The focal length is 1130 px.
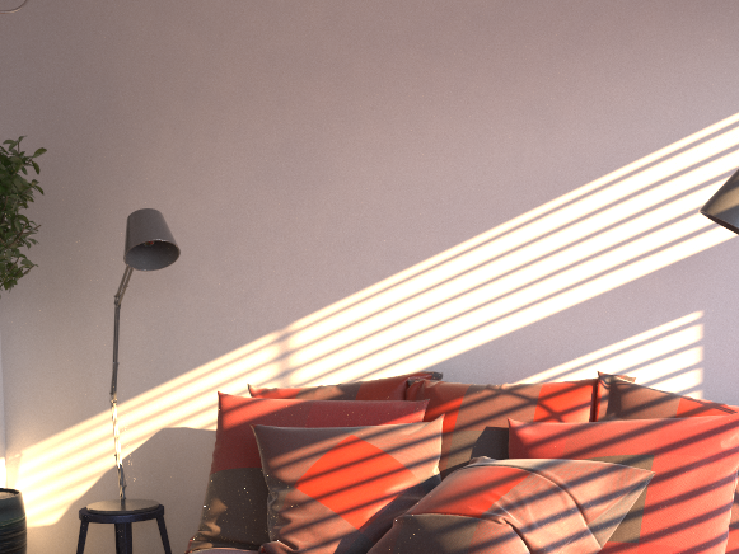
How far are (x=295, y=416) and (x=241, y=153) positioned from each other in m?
1.24

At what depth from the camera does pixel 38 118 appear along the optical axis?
4.96m

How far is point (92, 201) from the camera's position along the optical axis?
482cm

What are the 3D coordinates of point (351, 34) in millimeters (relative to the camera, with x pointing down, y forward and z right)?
(-876, 4246, -66)

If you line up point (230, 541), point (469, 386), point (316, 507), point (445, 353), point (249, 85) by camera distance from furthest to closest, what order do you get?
point (249, 85) > point (445, 353) > point (469, 386) > point (230, 541) > point (316, 507)

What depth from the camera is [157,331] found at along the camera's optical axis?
4647 millimetres

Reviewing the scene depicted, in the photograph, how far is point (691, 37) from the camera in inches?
145

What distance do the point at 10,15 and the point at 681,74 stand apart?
2.93 metres

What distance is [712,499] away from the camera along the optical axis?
9.63 feet

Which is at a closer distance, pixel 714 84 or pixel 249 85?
pixel 714 84

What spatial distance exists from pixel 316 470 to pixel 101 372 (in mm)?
1752

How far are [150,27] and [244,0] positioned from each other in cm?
46

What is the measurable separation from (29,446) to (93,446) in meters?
0.37

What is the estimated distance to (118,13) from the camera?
4.76 meters

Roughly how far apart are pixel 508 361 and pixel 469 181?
0.65m

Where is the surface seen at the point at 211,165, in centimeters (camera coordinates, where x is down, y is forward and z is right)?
(-44, 453, -62)

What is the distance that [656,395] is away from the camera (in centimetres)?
343

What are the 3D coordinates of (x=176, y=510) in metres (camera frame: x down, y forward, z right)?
(0.96, 4.59, -0.80)

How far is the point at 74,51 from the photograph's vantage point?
4.87 metres

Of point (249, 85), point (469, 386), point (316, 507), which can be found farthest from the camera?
point (249, 85)

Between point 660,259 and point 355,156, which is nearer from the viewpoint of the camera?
point 660,259

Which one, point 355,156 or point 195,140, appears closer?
point 355,156

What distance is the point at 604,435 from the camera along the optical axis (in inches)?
126
